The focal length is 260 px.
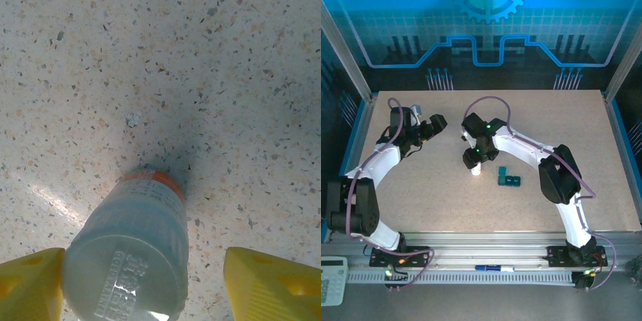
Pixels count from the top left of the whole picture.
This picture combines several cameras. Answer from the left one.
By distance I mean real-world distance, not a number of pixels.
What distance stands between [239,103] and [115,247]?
108 millimetres

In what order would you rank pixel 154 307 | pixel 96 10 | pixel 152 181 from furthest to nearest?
pixel 96 10
pixel 152 181
pixel 154 307

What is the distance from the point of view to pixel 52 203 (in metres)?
0.165

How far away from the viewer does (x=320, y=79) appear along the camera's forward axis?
0.471 feet

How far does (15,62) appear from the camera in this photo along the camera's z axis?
0.496 feet

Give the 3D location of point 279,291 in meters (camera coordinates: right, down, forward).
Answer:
(0.028, 0.031, 0.063)

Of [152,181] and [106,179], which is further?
[106,179]

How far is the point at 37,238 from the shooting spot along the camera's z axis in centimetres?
17.0

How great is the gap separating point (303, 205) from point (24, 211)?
174 millimetres

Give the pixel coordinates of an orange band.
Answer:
(154, 176)

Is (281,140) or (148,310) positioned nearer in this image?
(148,310)

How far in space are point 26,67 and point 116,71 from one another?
0.182 ft

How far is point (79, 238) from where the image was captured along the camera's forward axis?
77mm

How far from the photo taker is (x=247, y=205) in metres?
0.158

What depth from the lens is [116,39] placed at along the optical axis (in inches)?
5.75

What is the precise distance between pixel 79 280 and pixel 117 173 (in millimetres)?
86

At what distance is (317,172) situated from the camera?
0.152 metres

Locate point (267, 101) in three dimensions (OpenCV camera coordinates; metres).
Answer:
(0.058, -0.032, 0.147)
